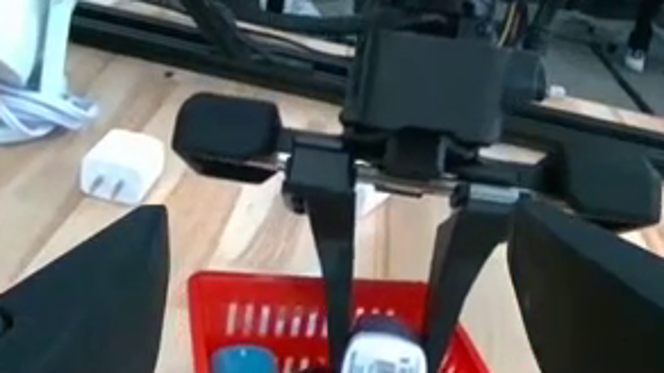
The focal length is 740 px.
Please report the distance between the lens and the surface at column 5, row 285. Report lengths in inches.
about 14in
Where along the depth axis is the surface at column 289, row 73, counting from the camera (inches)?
about 26in
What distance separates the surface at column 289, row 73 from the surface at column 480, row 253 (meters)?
about 0.41m
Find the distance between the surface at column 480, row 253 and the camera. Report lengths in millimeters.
about 288mm
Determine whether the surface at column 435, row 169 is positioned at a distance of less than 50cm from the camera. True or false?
true
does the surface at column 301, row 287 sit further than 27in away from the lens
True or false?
false
